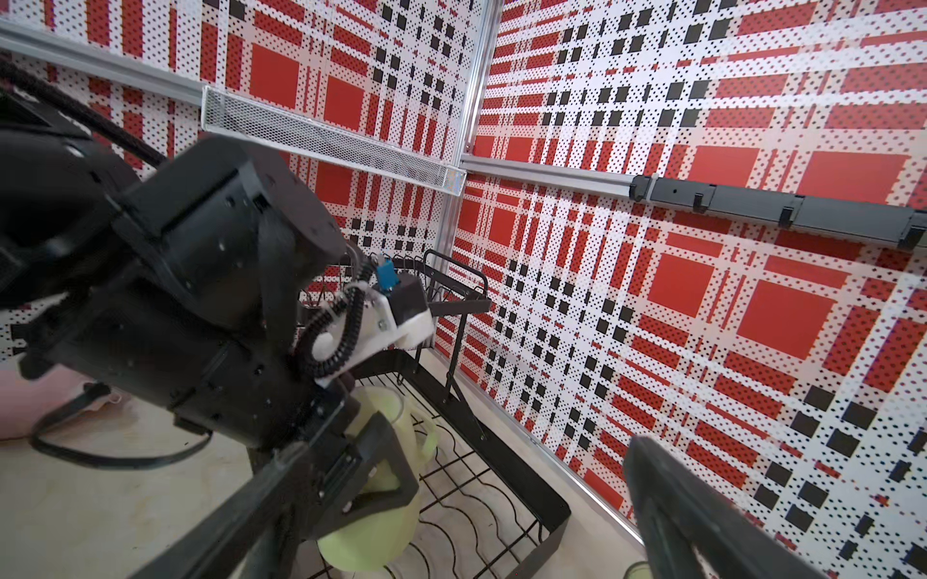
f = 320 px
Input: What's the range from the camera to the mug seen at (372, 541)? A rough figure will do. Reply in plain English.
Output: 242 mm from the camera.
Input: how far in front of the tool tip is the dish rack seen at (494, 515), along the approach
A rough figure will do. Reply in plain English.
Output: 192 mm or so.
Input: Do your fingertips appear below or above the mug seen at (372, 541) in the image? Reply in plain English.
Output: In the image, the fingertips are above the mug seen at (372, 541).
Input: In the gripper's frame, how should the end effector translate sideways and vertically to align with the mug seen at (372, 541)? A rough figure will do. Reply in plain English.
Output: Move the gripper 72 mm to the left and 181 mm down.
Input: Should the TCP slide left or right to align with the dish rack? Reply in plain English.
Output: Going by the photo, right.
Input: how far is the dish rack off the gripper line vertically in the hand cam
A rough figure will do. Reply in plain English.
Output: You need 354 mm down.
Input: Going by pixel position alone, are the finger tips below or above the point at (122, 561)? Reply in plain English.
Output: The finger tips appear above the point at (122, 561) in the shot.
